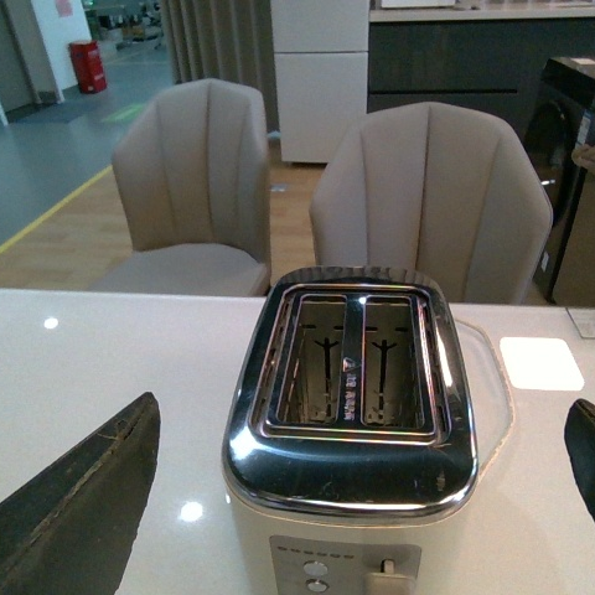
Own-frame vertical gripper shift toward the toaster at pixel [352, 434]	down
